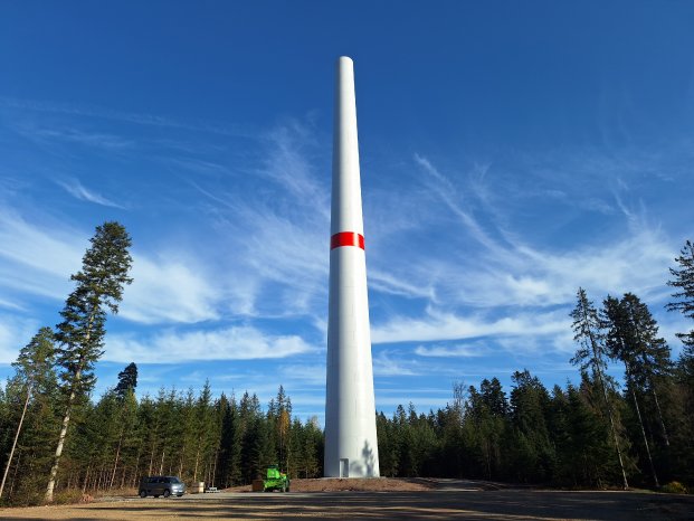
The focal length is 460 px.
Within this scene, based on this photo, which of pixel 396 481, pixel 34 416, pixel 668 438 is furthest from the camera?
pixel 668 438

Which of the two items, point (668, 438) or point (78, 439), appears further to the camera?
point (78, 439)

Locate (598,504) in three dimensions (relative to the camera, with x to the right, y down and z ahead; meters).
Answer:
(11.76, 11.42, 21.44)

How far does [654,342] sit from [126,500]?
58.0 meters

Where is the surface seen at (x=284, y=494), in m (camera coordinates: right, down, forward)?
(-4.30, 16.09, 31.52)

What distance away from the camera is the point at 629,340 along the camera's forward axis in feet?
186

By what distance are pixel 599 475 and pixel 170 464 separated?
6088 cm

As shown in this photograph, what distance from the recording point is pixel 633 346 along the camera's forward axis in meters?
56.2

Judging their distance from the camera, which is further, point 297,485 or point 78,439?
point 78,439

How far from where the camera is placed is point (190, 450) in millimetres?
70688

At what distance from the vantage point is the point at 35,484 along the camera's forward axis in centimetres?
3944

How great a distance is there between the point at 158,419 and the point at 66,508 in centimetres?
4200

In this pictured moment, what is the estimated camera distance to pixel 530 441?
73.7 m

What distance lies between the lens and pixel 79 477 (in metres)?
75.1

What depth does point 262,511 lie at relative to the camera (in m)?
19.7

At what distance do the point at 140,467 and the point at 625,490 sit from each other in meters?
67.5

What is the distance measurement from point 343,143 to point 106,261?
25767 millimetres

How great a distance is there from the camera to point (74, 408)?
125 ft

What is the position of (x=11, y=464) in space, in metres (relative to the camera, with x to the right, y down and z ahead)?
(-34.71, 21.12, 47.47)

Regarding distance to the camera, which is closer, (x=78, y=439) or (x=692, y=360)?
(x=692, y=360)

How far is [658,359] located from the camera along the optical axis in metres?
54.2

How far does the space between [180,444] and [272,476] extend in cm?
3923

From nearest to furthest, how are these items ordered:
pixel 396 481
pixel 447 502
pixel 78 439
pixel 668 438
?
1. pixel 447 502
2. pixel 396 481
3. pixel 668 438
4. pixel 78 439
